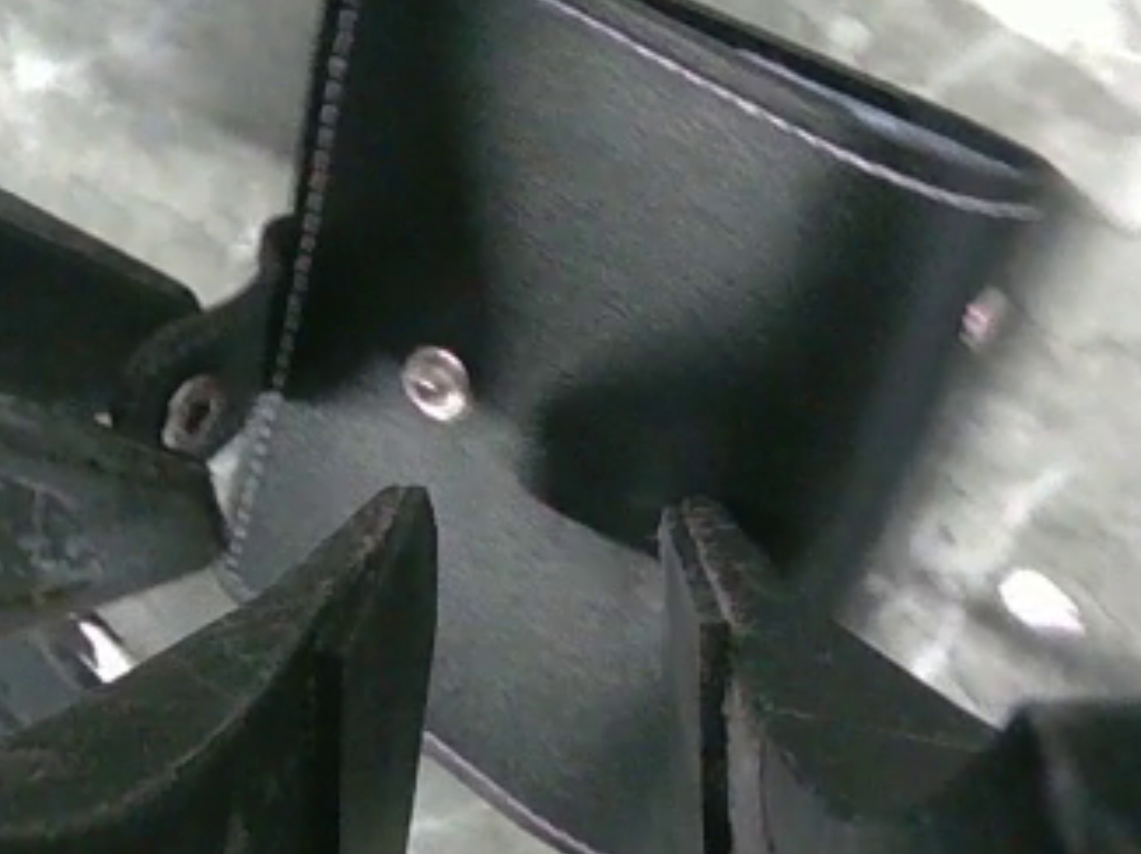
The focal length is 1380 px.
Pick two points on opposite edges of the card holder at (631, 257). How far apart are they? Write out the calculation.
True size: about 7.7 cm
Edge pixels: (285, 280), (877, 533)
Size in the image = sqrt((877 - 285)^2 + (533 - 280)^2) = 644 px
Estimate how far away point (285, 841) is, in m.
0.079
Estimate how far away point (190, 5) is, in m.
0.196
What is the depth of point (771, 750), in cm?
7.7
